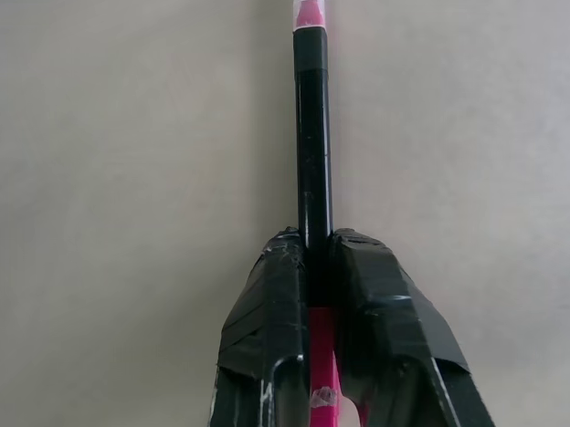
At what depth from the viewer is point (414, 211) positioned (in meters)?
0.103

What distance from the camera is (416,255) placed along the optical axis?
0.329 ft

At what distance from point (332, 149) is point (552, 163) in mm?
64

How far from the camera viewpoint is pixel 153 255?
109 millimetres

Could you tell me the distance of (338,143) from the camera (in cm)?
10.7

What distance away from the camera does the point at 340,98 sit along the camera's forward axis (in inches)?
4.33

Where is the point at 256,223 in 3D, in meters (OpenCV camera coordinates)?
(-0.008, 0.003, 0.107)

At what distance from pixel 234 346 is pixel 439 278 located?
6.4 cm

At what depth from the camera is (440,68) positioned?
0.112 metres

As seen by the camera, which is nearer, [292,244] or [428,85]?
[292,244]

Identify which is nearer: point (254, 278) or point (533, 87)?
point (254, 278)

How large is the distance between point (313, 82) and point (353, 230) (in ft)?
0.142

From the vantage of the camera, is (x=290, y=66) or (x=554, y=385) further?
(x=290, y=66)

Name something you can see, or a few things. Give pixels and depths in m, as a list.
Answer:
- black barrel (311,149): 0.099 m

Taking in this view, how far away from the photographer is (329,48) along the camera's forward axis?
114 mm

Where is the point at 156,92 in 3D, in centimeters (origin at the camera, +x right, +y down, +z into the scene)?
(-4.4, -4.1, 12.1)

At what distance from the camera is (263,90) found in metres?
0.114

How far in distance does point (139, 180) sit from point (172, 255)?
0.092 ft
